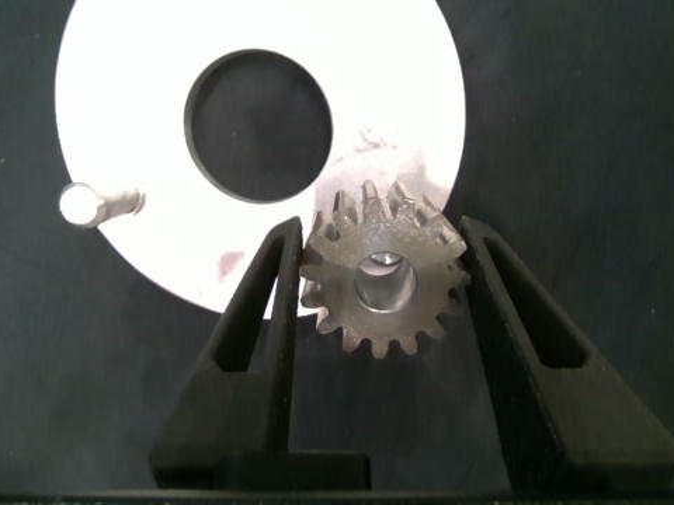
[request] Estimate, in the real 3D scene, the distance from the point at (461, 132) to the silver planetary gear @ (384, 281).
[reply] 64 millimeters.
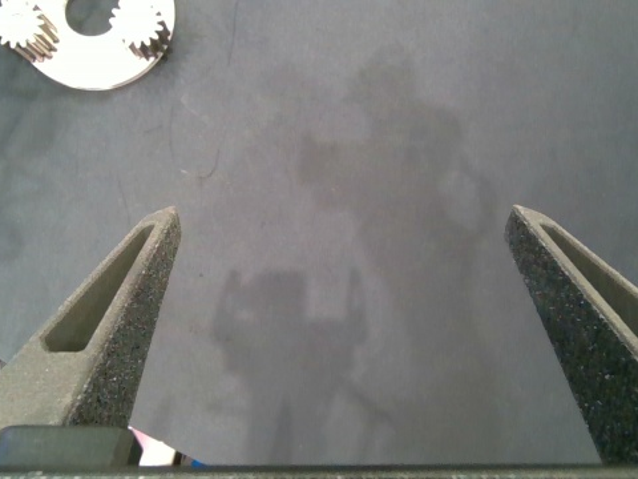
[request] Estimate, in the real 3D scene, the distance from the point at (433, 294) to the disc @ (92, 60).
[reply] 362 millimeters.
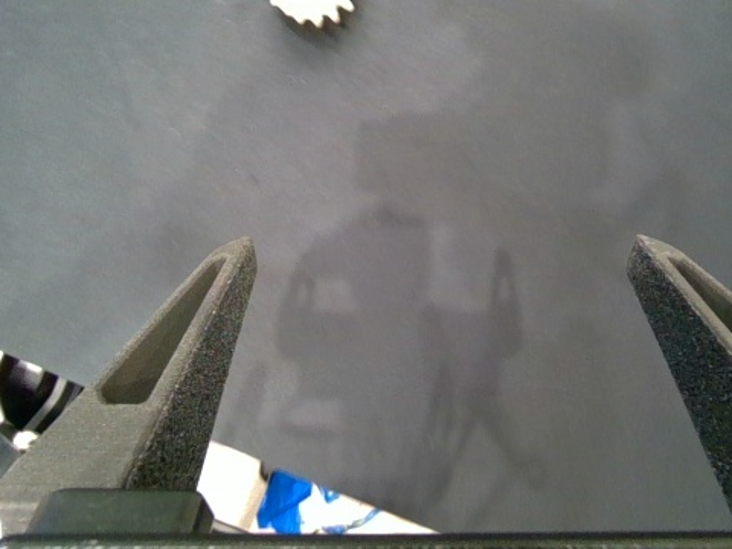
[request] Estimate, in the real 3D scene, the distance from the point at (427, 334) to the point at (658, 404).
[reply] 140 millimeters.
